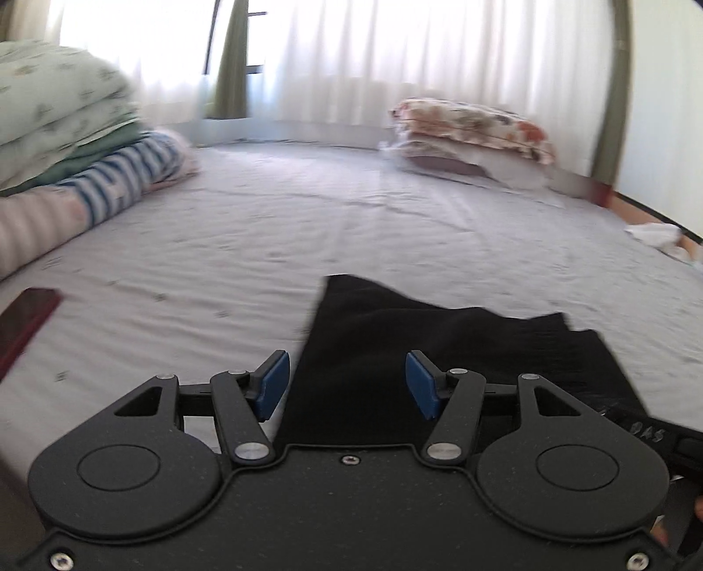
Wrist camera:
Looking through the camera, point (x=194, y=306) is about 13.4 inches away.
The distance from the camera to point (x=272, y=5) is 50.3 inches.
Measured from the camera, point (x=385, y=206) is 30.0 inches away.
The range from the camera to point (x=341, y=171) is 42.6 inches.
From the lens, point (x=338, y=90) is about 59.7 inches away.
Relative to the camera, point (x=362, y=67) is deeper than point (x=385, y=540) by 55.1 inches.
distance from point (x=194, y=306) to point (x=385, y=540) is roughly 14.0 inches
